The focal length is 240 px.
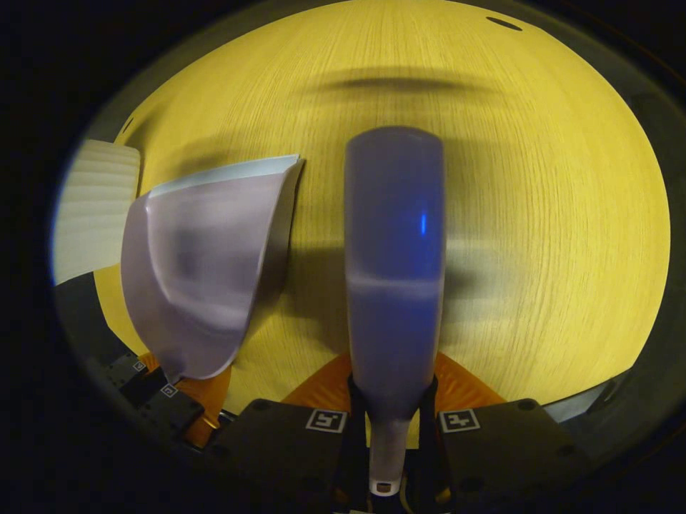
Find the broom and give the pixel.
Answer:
(394, 250)

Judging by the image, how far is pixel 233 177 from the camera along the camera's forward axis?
13.6cm

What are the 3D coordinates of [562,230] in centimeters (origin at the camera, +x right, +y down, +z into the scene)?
(12.7, -2.0, 8.8)

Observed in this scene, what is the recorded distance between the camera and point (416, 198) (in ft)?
0.210

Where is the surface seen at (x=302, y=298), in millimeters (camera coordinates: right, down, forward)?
(-26, 29, 139)

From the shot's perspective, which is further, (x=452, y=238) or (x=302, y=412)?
(x=452, y=238)

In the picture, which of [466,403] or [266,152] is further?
[266,152]

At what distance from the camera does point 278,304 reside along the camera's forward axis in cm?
14.5

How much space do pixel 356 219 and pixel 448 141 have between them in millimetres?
81

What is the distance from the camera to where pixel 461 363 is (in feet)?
0.398

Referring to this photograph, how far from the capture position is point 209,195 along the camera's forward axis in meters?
0.141

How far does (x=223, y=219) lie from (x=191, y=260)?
2.01 inches

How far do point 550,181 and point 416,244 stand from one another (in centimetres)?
10.8

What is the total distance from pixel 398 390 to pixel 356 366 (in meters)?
0.022

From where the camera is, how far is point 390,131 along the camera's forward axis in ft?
0.208

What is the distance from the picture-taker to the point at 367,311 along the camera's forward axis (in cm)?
7.7

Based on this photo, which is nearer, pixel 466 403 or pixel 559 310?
pixel 466 403

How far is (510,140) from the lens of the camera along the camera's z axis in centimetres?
8.9
